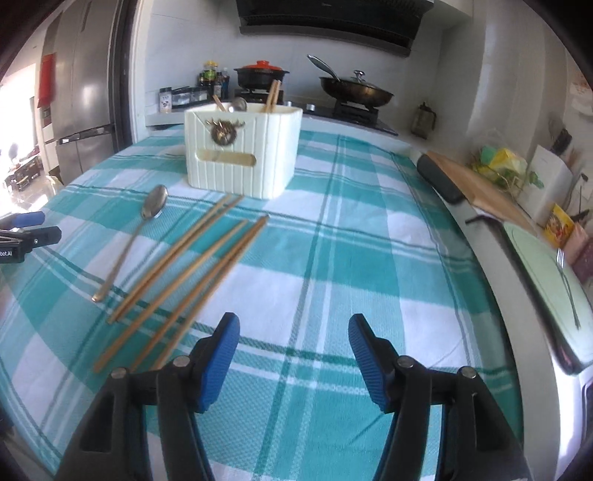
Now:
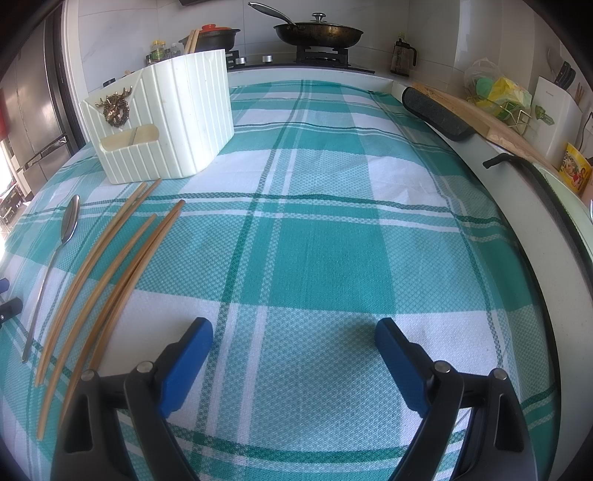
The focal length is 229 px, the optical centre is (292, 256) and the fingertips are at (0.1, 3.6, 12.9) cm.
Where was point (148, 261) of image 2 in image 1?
[248, 248]
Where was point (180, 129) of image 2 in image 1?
[272, 165]
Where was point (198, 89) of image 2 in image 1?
[287, 139]
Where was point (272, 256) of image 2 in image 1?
[332, 260]
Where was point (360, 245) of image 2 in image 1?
[380, 262]
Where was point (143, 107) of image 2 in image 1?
[250, 140]
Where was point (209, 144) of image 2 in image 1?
[283, 180]
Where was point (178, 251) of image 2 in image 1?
[270, 246]
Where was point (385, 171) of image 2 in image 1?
[397, 221]
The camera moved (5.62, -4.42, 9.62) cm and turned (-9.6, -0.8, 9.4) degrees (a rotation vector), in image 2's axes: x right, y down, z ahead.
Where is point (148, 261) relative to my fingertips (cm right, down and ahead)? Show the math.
In image 1: (248, 248)
Lens distortion: too large to triangulate
Depth by eye ≈ 14.1 cm
Right of the camera ≈ -10.4 cm
Down from the camera ≈ 0.4 cm
From the fingertips = (right, down, depth) − fingertips = (-10.4, 0.4, 14.1) − (0.1, 3.6, 12.9) = (-10.5, -3.2, 1.2) cm
If I closed now, would that point be between the fingertips? no
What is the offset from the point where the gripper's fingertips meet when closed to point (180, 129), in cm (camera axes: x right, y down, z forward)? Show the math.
In image 1: (272, 165)
Lens distortion: too large to triangulate
Depth by eye ≈ 16.6 cm
Right of the camera ≈ -10.3 cm
Down from the camera ≈ -11.6 cm
From the fingertips = (right, down, depth) − fingertips = (-10.3, -11.6, 16.6) − (0.1, 3.6, 12.9) = (-10.4, -15.2, 3.7) cm
If I closed now, would that point be between the fingertips? no
